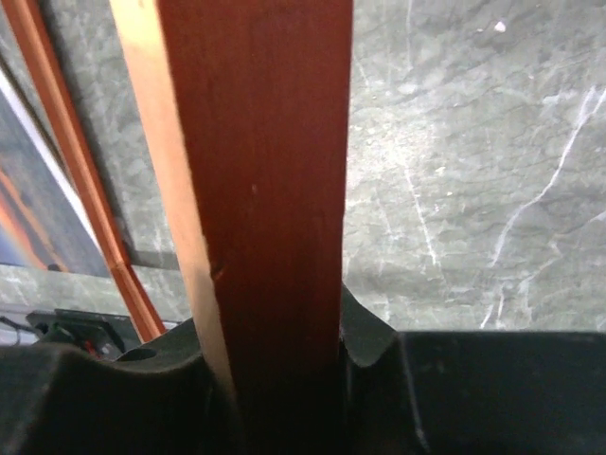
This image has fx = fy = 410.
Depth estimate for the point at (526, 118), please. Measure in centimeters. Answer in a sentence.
The point at (526, 118) sits about 19.4 cm away.
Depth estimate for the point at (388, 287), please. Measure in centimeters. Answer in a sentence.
The point at (388, 287) sits about 29.4 cm away.
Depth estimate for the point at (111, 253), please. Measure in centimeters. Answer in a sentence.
The point at (111, 253) sits about 40.5 cm away.
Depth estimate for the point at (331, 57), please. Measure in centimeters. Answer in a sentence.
The point at (331, 57) sits about 5.2 cm away.
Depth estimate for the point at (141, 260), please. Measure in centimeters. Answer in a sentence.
The point at (141, 260) sits about 41.0 cm away.
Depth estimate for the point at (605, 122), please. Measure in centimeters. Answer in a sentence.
The point at (605, 122) sits about 18.2 cm away.
